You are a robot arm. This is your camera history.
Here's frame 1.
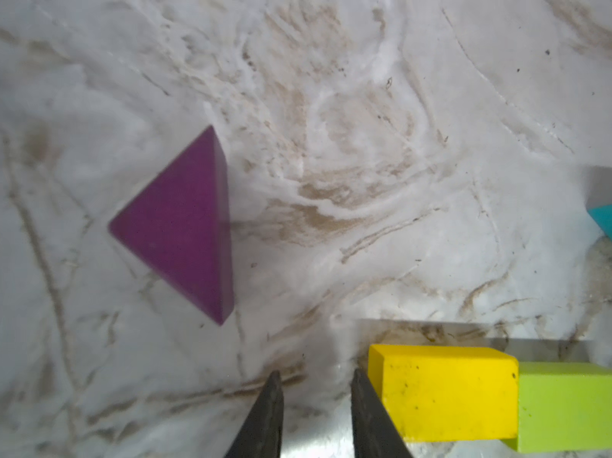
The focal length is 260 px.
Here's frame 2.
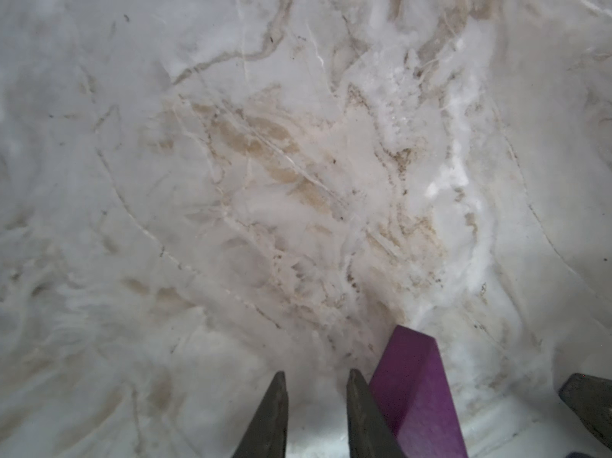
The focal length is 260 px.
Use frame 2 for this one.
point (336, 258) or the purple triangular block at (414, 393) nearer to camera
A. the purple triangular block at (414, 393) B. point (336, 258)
A.
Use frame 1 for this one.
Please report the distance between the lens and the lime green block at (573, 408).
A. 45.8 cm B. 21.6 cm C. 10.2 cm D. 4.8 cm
C.
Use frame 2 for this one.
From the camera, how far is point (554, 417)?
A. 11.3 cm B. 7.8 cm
A.
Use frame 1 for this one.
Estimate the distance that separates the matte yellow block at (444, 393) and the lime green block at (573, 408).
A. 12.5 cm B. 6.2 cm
B.
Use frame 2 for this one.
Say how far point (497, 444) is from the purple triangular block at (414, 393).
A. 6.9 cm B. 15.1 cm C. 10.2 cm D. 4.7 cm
A.
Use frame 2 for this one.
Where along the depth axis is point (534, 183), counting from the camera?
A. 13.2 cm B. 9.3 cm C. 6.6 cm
A.
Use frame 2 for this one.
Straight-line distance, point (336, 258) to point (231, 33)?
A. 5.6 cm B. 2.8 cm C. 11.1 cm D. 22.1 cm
C.
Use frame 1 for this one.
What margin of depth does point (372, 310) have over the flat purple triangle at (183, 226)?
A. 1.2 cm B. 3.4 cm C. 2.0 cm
B.
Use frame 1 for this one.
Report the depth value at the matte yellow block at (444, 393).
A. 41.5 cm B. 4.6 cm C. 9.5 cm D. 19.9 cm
C.
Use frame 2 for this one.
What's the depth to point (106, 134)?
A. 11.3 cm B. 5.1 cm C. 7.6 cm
A.
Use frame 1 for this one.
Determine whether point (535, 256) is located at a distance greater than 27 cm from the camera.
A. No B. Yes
A.
